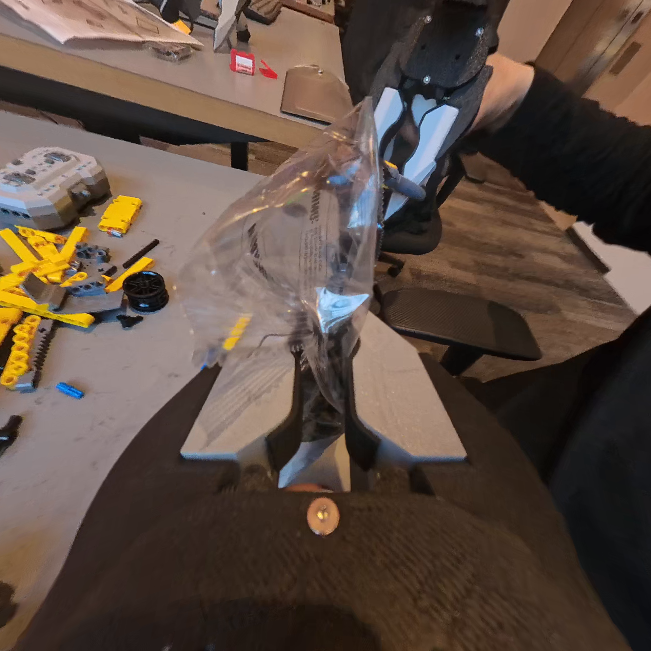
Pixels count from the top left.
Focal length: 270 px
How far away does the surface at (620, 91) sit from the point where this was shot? About 414.7 cm
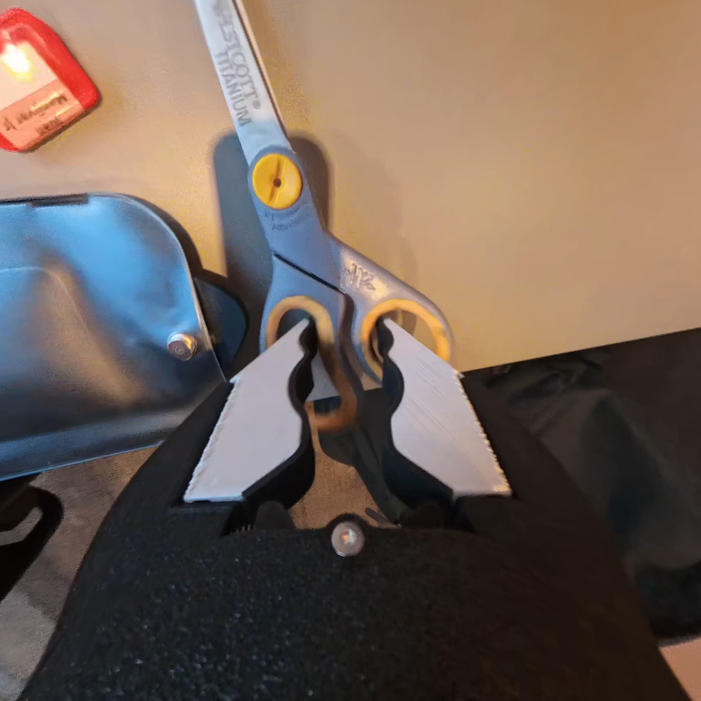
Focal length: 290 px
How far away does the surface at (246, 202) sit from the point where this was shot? About 12.6 cm
